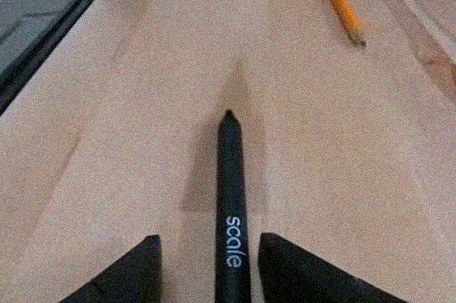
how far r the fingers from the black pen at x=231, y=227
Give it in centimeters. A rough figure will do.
1 centimeter
